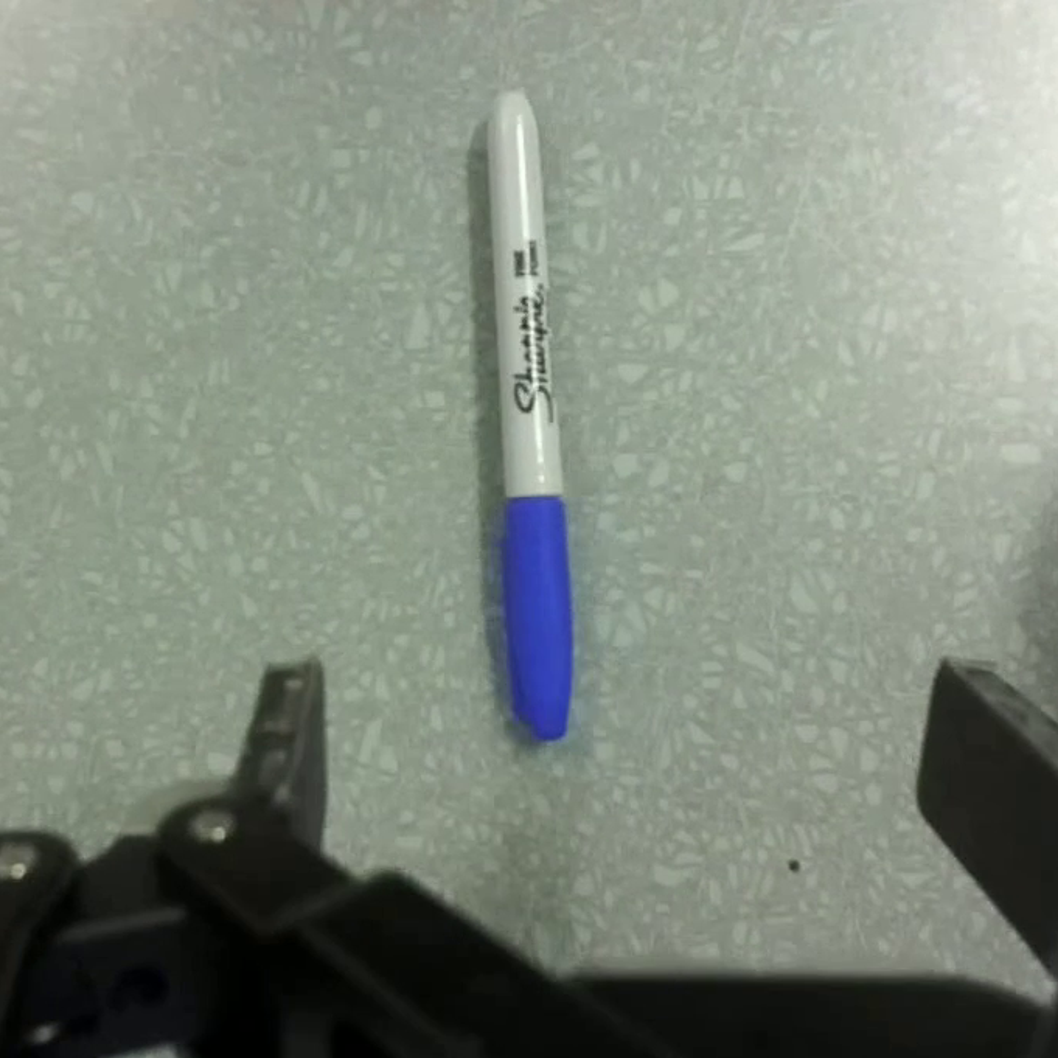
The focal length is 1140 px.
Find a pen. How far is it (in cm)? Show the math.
Pixel: (530, 435)
Edges: (517, 92), (542, 742)
Apparent span = sqrt((542 - 517)**2 + (742 - 92)**2) = 650 px
Real span ~ 14.2 cm
Depth = focal length * real span / apparent span = 1140 * 14.2 / 650 = 24.9 cm
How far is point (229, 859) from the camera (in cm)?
11.0
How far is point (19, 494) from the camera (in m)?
0.270
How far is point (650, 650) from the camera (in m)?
0.253
